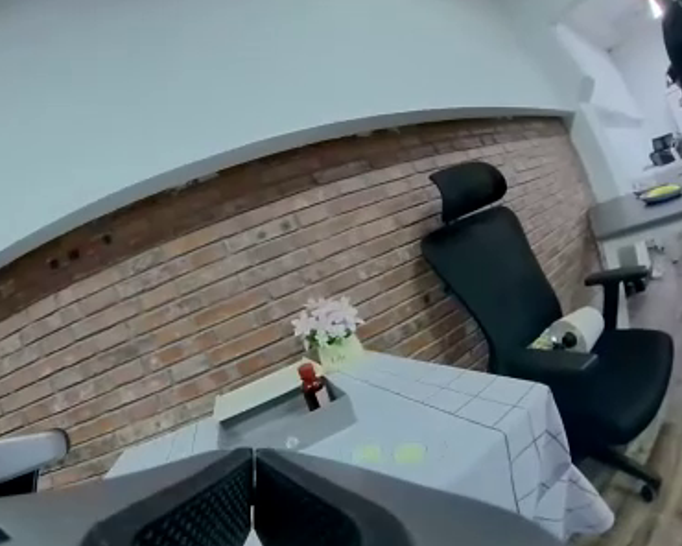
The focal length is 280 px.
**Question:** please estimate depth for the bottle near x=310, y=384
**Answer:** Maybe 19.3 inches.

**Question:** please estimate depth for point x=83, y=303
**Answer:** Maybe 23.1 inches.

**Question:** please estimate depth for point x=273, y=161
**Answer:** Maybe 35.8 inches.

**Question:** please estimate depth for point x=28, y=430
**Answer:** Maybe 16.4 inches.

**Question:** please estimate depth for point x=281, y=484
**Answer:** Maybe 2.9 inches.

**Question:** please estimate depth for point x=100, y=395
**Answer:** Maybe 21.9 inches.

